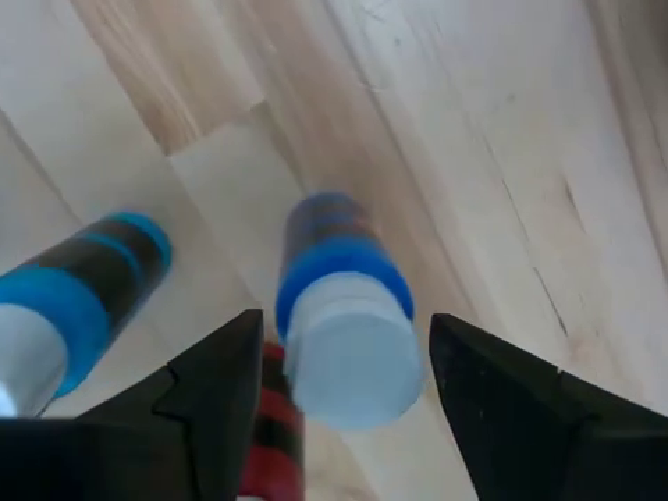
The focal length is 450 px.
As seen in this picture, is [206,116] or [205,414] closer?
[205,414]

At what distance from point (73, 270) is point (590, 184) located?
0.604 ft

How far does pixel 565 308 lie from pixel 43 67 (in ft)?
0.738

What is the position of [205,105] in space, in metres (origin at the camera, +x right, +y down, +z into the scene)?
(-0.047, -0.053, 0.163)

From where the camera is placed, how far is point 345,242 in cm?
11.3

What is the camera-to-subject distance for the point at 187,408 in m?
0.060

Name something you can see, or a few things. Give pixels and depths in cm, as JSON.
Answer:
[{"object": "upright blue bottle", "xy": [341, 341], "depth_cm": 8.3}]

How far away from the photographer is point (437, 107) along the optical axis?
0.553 feet

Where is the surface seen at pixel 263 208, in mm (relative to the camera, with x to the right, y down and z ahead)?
(-28, -17, 176)

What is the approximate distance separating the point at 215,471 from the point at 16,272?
7.9 centimetres

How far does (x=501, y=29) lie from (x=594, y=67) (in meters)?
0.037

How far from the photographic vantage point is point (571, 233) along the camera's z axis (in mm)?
187

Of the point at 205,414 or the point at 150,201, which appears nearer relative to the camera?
the point at 205,414

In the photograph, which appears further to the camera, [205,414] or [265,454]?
[265,454]

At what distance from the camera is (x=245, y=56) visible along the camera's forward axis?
0.521ft

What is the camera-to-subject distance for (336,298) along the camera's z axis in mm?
88

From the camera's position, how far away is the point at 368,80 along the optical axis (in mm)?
164

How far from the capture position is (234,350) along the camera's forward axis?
80 millimetres
